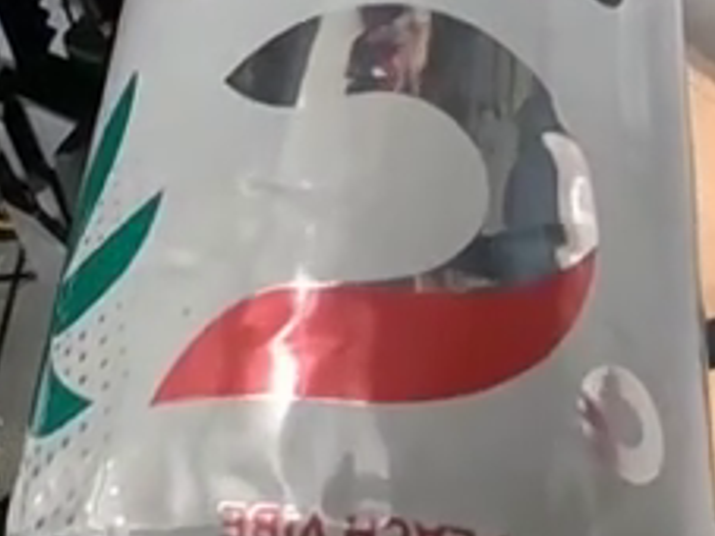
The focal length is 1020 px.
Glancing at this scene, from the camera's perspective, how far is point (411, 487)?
0.209 feet

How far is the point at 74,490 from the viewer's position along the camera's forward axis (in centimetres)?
6.9

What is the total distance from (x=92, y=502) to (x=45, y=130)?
0.308 feet

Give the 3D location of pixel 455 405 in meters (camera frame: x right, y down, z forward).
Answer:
(0.006, 0.009, 0.066)

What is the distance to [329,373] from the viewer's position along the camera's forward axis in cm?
6.6

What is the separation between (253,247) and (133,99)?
0.023m

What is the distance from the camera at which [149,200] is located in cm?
7.8

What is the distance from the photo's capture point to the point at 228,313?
70 millimetres

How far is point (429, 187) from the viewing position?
72mm

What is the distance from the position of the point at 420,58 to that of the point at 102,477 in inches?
1.48

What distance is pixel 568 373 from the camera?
0.228ft

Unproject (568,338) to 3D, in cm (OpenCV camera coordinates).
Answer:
(1.4, 0.5, 7.1)

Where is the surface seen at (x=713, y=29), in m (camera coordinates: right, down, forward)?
(0.116, -0.078, 0.364)

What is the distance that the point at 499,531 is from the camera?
0.209 ft

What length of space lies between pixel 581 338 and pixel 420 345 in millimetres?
11

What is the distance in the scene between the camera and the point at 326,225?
0.071 metres

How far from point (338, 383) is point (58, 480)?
22mm

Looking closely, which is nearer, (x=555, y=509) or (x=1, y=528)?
(x=555, y=509)
